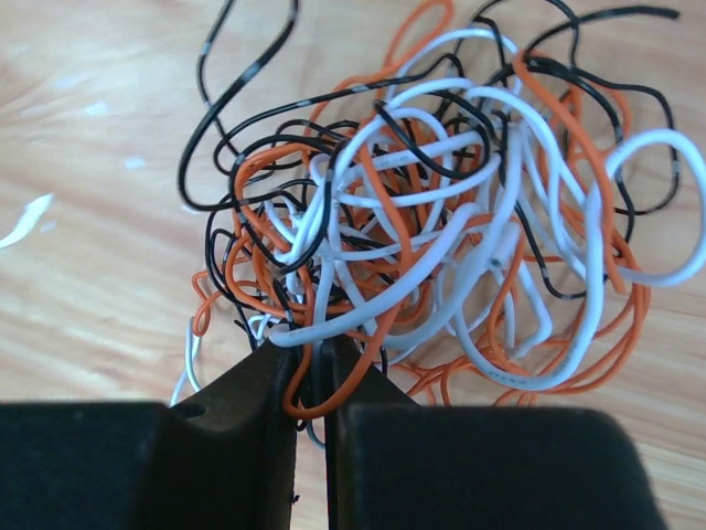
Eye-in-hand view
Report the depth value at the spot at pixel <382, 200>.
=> 11.6 centimeters
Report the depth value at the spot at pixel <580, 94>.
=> 13.6 centimeters
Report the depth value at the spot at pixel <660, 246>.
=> 14.7 centimeters
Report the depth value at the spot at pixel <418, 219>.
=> 13.0 centimeters
